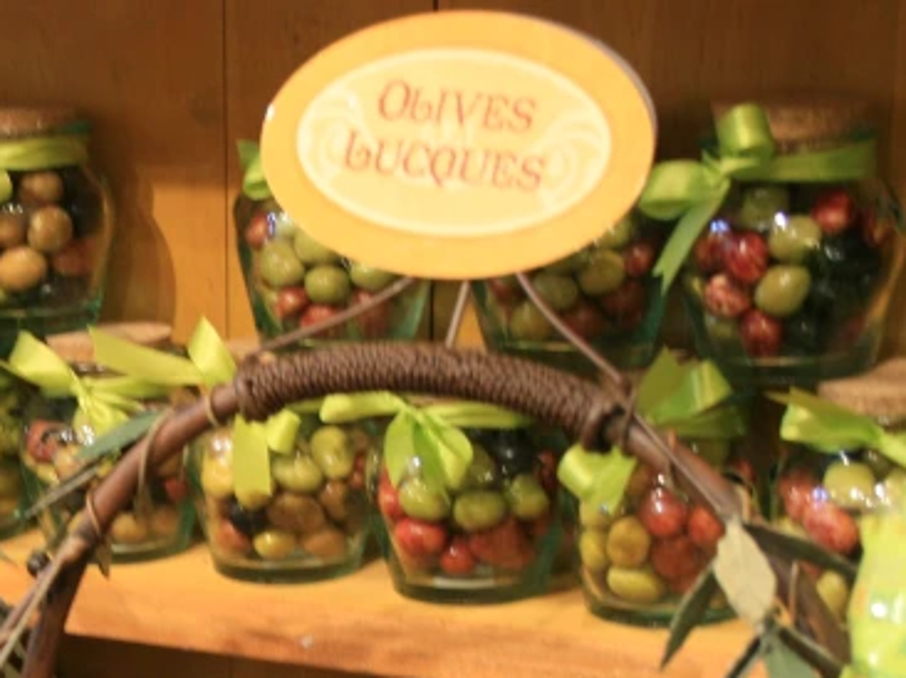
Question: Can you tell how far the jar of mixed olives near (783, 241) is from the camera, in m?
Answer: 1.31 metres

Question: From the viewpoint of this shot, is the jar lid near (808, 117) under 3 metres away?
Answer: Yes

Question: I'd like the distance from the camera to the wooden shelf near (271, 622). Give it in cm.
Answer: 140 centimetres

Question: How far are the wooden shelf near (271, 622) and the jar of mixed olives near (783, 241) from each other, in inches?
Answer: 11 inches

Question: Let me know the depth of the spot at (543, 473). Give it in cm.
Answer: 136 centimetres

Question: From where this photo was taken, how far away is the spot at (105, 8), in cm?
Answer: 154 centimetres

